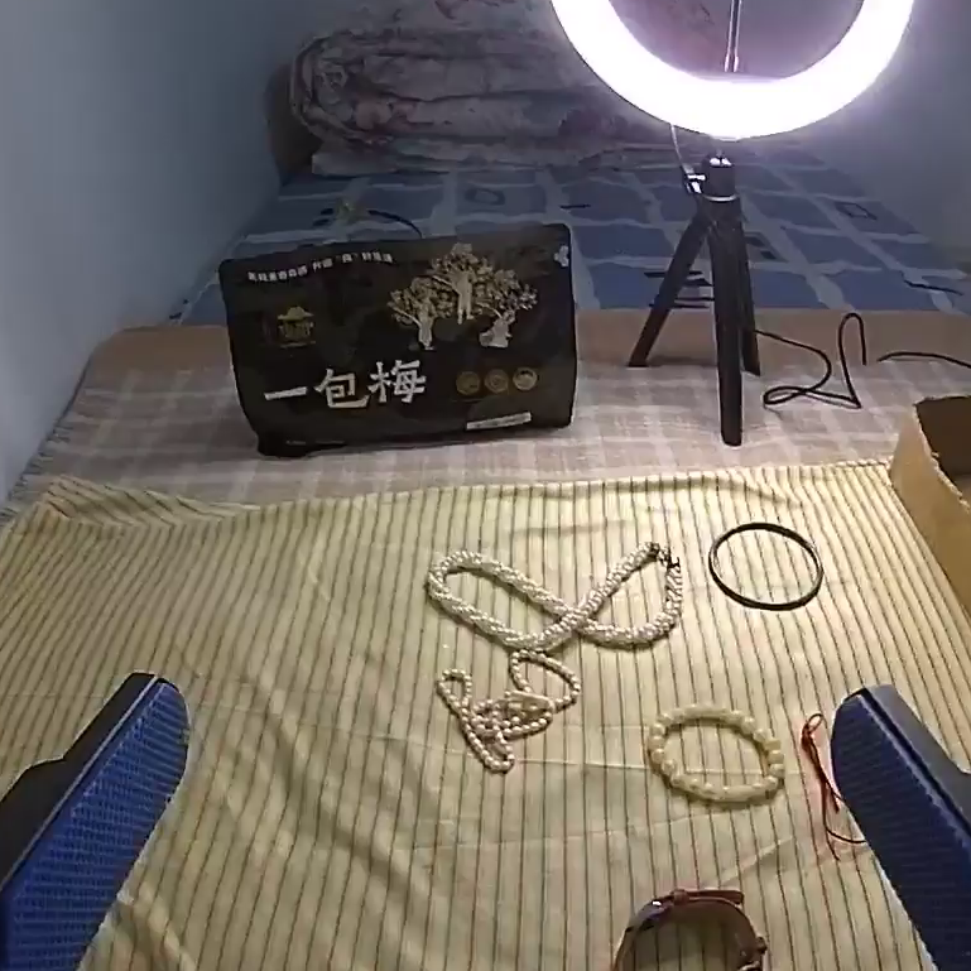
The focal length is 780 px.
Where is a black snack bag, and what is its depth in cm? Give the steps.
Position in the image: (381, 337)
Edges: (232, 356), (573, 321)
Size in pixels = √((573 - 232)² + (356 - 321)²) = 343 px
True size ≈ 23.6 cm
Depth = focal length · true size / size in pixels = 780 · 23.6 / 343 = 53.7 cm
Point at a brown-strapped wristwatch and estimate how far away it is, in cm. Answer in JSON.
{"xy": [703, 907], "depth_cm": 26.8}
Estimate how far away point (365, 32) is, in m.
1.083
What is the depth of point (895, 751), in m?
0.087
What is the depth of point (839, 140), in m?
1.677
